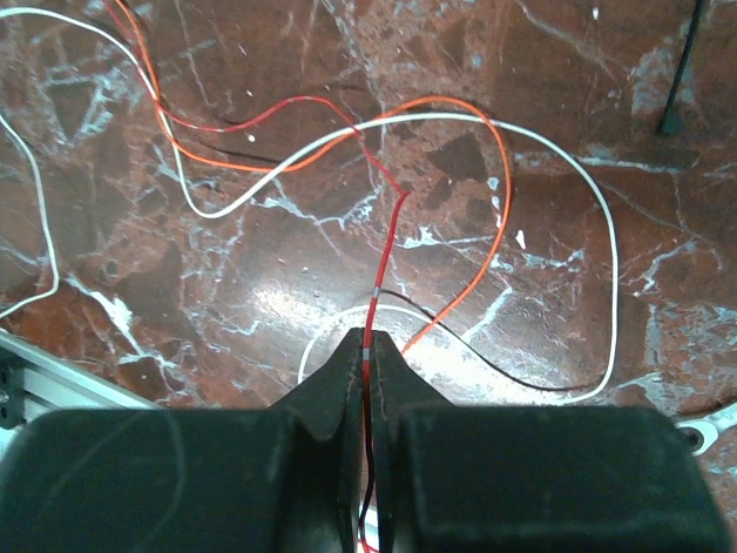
The spot at pixel x=231, y=189 sits 28.1 cm from the camera.
The distance between the camera and the spot at pixel x=329, y=349 comes out to 28.2 cm.
Depth-wise, of the spot at pixel x=675, y=148 and the spot at pixel x=346, y=283, the nearer is the spot at pixel x=675, y=148.
In this image, the depth of the spot at pixel x=316, y=268 is roughly 27.3 cm.
From the spot at pixel x=329, y=349 to the spot at pixel x=346, y=283 it is 4.4 cm.
The depth of the spot at pixel x=227, y=355 is 30.9 cm.
The 3D distance between the spot at pixel x=675, y=148 and the spot at pixel x=144, y=342 comes to 34.1 cm.
The spot at pixel x=144, y=342 sits 33.2 cm from the camera.
